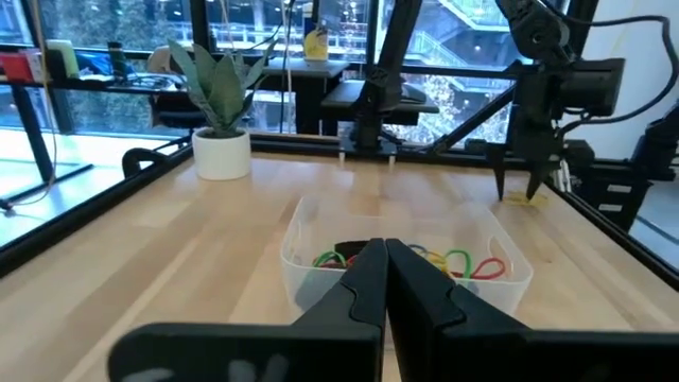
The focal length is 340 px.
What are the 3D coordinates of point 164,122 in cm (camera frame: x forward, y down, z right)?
(240.0, -51.0, -124.8)

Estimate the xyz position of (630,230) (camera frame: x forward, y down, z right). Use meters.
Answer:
(0.754, 0.079, 0.639)

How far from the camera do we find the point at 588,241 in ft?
1.548

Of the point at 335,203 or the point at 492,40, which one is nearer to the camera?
the point at 335,203

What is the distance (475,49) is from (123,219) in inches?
108.07

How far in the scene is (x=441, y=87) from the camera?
2.667 metres

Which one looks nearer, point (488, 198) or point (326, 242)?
point (326, 242)

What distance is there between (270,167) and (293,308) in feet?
1.368

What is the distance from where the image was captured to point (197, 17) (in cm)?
96.6

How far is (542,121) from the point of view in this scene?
1.628 feet

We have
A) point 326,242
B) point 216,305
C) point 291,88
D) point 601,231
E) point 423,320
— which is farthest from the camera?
point 291,88

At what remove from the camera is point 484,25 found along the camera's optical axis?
2.525m

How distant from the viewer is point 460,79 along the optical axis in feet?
8.667

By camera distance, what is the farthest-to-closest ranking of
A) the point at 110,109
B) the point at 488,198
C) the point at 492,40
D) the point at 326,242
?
the point at 110,109, the point at 492,40, the point at 488,198, the point at 326,242

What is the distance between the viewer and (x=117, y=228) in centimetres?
43.3

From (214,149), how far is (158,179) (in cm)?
11.2

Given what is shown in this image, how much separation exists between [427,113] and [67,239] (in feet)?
2.975

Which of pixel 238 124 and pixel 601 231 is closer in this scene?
pixel 601 231

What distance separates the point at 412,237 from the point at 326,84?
724 mm

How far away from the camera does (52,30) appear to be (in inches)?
110.60

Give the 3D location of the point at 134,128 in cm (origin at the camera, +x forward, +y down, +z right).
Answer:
(325.8, -63.2, -199.1)

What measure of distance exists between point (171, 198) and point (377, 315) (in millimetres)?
529

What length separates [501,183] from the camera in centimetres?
56.8
